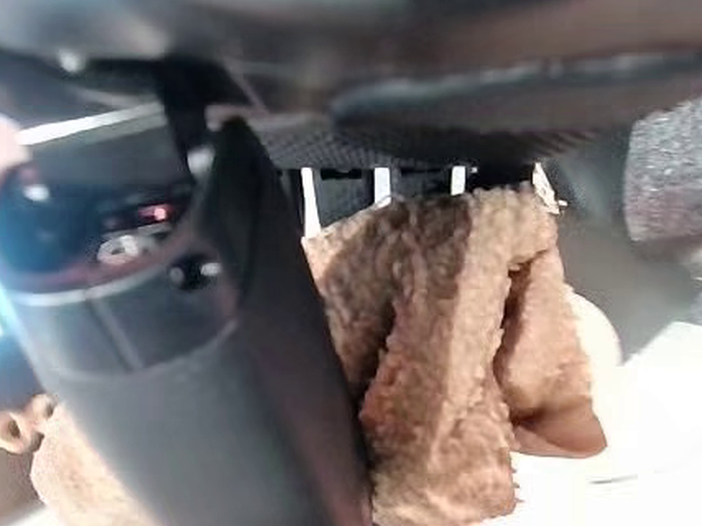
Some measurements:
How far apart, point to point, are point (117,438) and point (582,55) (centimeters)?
7 cm

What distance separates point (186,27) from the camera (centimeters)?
5 cm

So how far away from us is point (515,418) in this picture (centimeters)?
10 cm

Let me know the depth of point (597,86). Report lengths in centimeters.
6 cm

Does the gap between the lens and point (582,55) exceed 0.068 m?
No

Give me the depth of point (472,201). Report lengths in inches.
4 in

